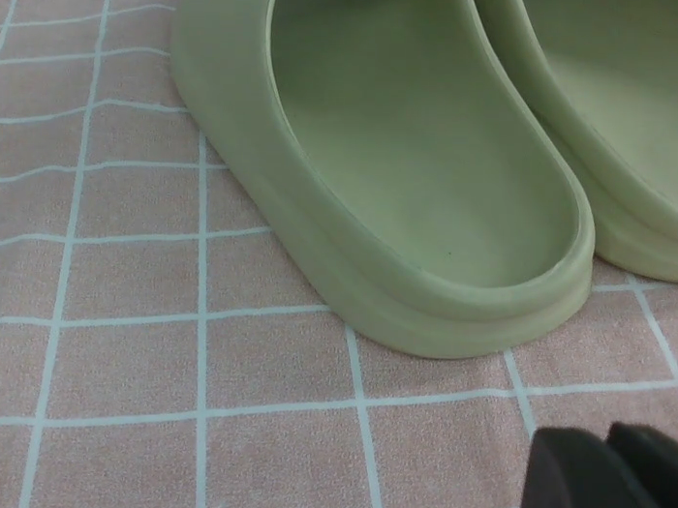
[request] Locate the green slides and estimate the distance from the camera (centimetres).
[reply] (405, 141), 32.9 centimeters
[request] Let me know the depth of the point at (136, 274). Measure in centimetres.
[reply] around 30.3 centimeters
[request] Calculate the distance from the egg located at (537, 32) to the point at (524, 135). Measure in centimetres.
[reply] I don't see the egg anywhere in the frame.
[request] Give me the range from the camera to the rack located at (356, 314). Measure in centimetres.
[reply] There isn't a rack in this view.
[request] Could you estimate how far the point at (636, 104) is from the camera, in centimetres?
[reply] around 34.6 centimeters
